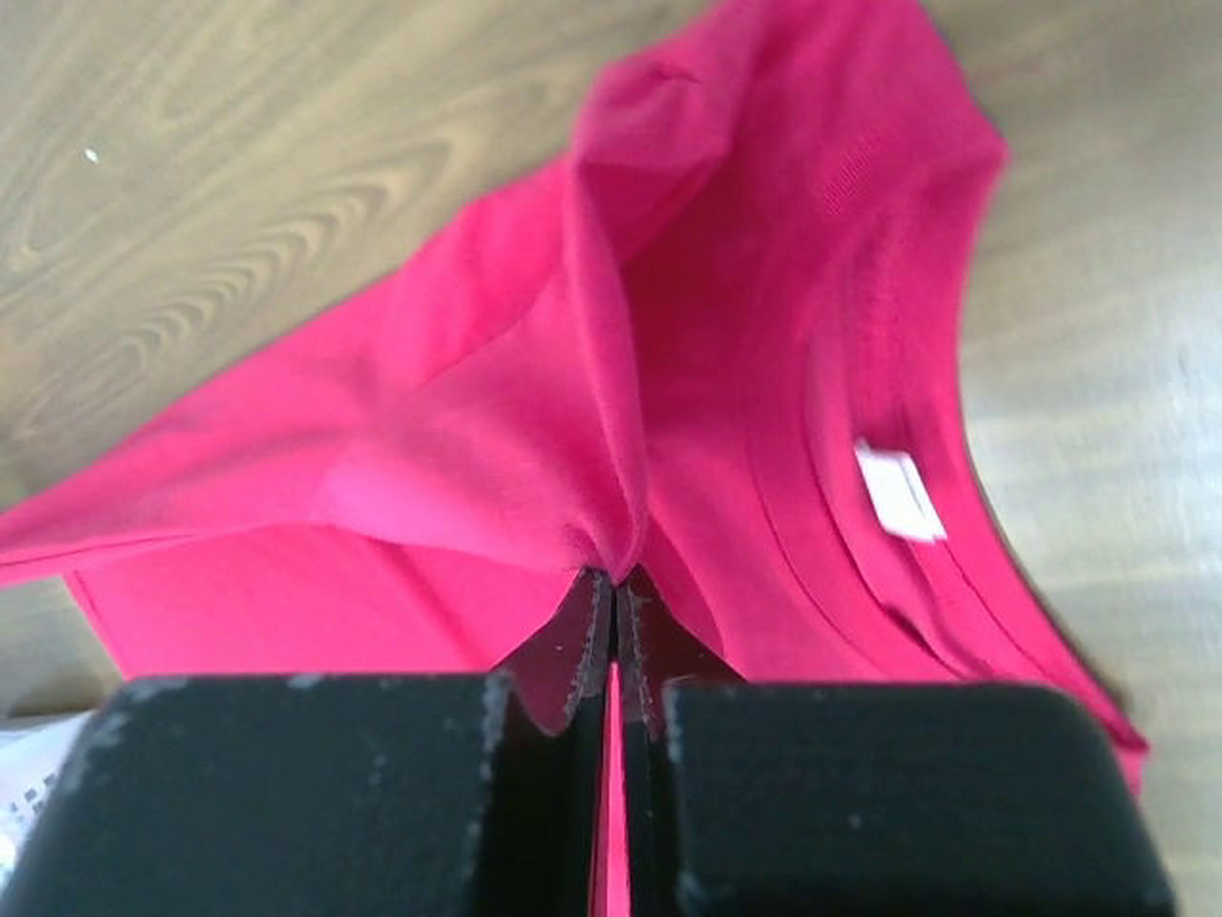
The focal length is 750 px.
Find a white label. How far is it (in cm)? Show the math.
Location: (898, 490)
Edges: (878, 452), (919, 541)
Size in the image = √((919 - 878)² + (541 - 452)²) = 98 px
True size ≈ 3.2 cm
Distance = focal length · true size / size in the image = 750 · 3.2 / 98 = 24.5 cm
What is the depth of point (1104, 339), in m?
0.195
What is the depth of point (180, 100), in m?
0.320
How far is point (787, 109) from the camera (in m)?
0.207
